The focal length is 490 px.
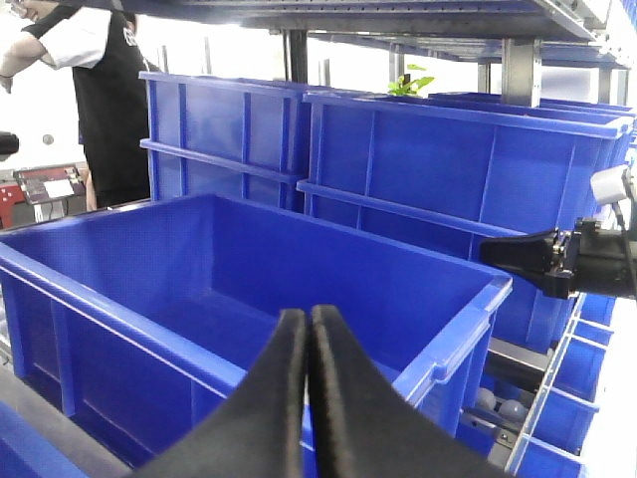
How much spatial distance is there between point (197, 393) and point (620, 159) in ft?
2.27

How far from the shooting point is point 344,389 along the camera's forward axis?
3.16 inches

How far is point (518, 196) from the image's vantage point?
682 millimetres

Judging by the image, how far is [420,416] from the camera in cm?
7.4

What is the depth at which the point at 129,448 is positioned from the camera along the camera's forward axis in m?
0.46

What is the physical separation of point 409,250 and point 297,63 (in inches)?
35.61

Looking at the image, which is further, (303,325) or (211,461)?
(303,325)

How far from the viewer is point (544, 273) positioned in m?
0.47

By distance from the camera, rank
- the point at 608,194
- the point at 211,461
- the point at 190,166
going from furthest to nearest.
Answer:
the point at 190,166 → the point at 608,194 → the point at 211,461

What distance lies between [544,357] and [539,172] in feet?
0.81

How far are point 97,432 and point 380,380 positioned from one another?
493mm

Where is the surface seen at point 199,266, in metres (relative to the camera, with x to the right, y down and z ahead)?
(-0.174, 0.081, 0.793)

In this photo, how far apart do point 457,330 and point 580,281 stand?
0.456ft

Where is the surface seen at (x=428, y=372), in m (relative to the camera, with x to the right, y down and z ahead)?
(0.087, 0.112, 0.353)

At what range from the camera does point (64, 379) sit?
1.608ft

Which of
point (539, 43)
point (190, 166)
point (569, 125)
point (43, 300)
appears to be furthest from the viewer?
point (190, 166)

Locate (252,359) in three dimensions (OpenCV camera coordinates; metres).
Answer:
(-0.072, 0.187, 0.641)

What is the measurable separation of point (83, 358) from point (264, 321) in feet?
1.00

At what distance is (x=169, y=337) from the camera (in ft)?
1.21

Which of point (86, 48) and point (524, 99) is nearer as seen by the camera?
point (524, 99)

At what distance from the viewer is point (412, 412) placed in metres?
0.07

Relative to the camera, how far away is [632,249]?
0.43 meters
